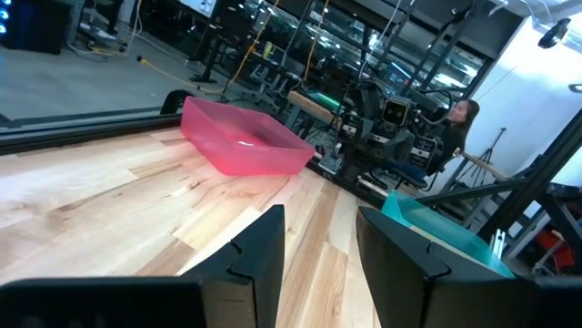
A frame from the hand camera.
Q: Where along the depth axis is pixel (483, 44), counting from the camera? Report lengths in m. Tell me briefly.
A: It's 4.18 meters away.
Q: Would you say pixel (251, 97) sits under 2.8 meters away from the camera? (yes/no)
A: no
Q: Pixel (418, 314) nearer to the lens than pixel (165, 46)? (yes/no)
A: yes
